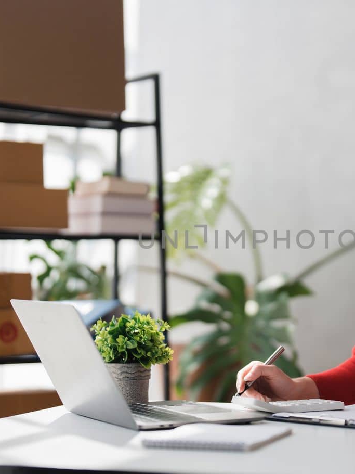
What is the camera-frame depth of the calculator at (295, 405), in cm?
129.6
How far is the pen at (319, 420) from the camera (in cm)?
118.3
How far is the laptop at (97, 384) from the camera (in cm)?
118.0
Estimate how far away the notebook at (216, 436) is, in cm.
102.1
